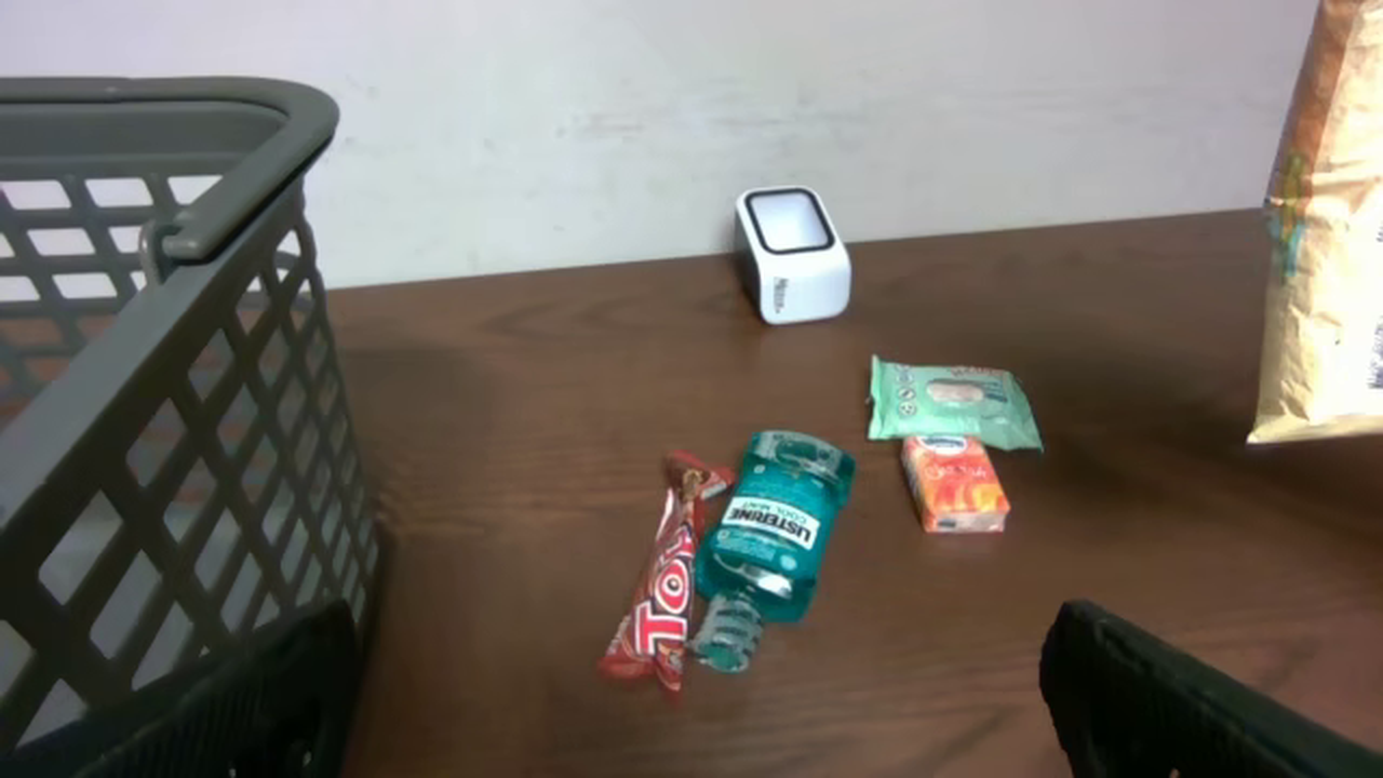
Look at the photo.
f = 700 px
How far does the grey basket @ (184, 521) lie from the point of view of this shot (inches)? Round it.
9in
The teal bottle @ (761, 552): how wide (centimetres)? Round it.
7cm
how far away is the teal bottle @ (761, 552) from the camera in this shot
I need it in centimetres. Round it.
40cm
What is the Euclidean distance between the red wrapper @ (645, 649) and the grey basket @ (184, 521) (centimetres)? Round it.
23cm
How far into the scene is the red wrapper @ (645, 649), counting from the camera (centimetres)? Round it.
38cm
